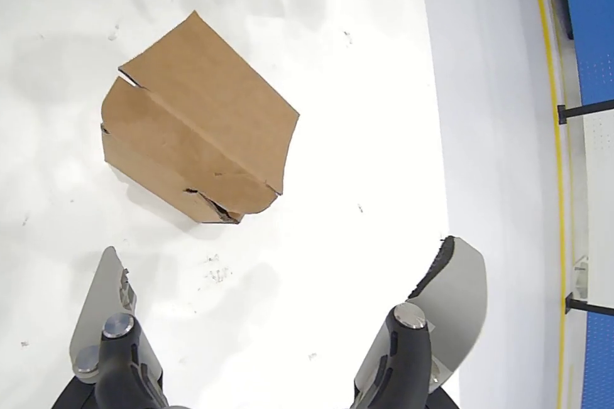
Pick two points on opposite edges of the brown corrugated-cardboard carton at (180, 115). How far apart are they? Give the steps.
True size ≈ 9.5 cm
Opposite edges: (127, 63), (270, 203)
Size in the image = sqrt((270 - 127)^2 + (203 - 63)^2) = 200 px
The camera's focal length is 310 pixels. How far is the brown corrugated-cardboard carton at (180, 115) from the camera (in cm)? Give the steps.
Depth = focal length * true size / size in the image = 310 * 9.5 / 200 = 14.7 cm
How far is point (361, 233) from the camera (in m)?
0.32
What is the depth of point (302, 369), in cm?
29.6
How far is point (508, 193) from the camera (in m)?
1.60
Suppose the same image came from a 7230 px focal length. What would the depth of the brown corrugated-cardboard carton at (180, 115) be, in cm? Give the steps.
Depth = focal length * true size / size in the image = 7230 * 9.5 / 200 = 343.4 cm
